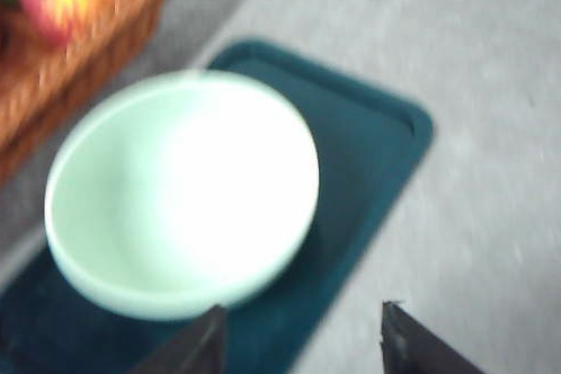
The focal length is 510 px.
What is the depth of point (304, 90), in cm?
34.3
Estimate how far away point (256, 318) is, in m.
0.273
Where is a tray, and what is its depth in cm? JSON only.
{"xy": [55, 345], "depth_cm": 27.2}
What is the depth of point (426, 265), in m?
0.285
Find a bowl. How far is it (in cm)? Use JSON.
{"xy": [180, 202], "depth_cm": 29.7}
